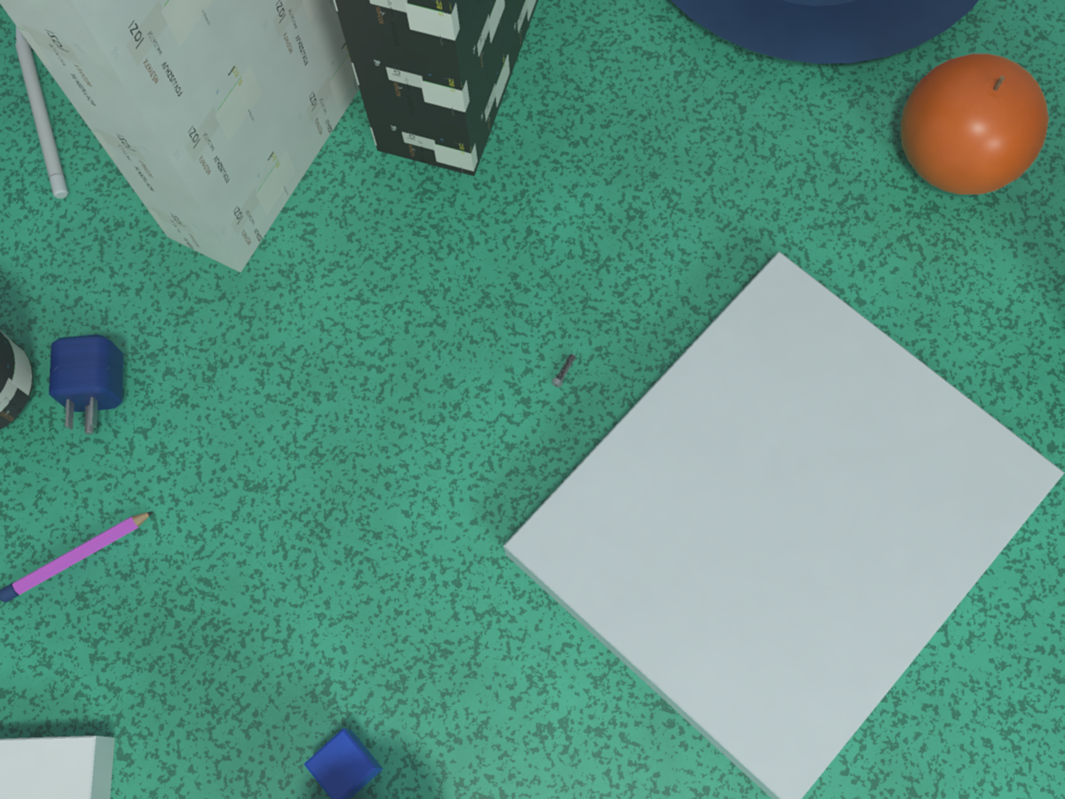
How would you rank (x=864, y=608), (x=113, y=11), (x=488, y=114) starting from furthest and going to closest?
(x=488, y=114) > (x=864, y=608) > (x=113, y=11)

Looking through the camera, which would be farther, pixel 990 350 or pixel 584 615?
pixel 990 350

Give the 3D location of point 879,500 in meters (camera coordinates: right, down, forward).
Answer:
(0.176, 0.051, 0.588)

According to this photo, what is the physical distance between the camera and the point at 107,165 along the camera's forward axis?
68.8 cm

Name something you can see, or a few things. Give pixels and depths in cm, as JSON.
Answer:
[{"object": "bolt", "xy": [563, 371], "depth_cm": 63.5}, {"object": "cube", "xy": [343, 765], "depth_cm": 55.3}]

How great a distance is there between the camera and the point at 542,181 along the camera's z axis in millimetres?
678

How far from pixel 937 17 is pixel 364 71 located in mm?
343

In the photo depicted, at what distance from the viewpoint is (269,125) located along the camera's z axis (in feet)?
2.02

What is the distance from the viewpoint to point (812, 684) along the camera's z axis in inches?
22.06

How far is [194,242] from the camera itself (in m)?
0.65

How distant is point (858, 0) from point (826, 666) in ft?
1.32

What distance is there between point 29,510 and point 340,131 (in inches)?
10.91

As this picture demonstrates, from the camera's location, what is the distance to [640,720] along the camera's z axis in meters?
0.58

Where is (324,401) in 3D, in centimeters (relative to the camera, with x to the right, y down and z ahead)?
(-11.4, 0.1, 63.8)

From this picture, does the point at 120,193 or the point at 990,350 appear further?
the point at 120,193

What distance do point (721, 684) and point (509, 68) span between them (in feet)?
1.23

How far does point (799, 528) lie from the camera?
58.4 cm

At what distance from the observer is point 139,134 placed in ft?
1.75
